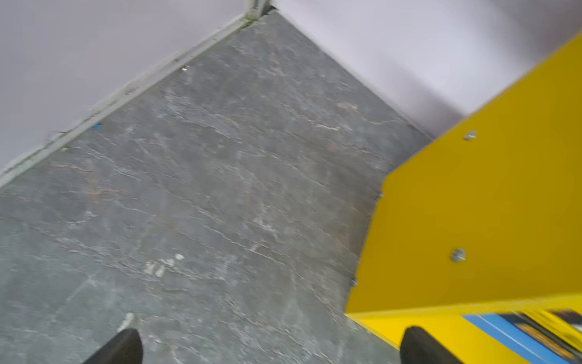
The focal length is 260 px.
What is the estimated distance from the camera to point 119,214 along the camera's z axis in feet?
0.835

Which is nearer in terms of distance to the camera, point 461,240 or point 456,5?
point 461,240

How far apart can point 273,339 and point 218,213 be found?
0.448 ft

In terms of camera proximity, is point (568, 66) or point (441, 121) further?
point (441, 121)

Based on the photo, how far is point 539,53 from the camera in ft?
1.286

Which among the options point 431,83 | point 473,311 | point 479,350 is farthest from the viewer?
point 431,83

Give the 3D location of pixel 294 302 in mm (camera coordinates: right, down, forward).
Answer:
(3, 123, 284)

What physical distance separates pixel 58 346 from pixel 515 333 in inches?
13.52

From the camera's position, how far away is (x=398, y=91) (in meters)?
0.494

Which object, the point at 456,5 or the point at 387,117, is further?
the point at 387,117

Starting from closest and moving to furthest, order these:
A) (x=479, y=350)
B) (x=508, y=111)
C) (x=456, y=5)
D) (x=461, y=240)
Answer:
(x=461, y=240) → (x=508, y=111) → (x=479, y=350) → (x=456, y=5)

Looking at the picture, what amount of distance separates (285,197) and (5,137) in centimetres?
29.3

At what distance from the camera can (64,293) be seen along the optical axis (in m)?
0.211

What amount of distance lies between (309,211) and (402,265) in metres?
0.123

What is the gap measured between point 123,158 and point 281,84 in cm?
25.0

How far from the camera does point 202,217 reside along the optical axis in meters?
0.286

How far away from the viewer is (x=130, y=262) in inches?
9.47

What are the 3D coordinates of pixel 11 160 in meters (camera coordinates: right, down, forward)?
(-0.286, -0.021, 0.243)

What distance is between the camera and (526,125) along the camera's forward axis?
22.0 centimetres

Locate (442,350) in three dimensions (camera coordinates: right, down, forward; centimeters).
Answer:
(4.6, 4.8, 8.4)

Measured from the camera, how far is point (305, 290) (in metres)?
0.294

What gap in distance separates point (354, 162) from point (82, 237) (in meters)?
0.347

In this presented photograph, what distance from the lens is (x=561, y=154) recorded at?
0.596ft
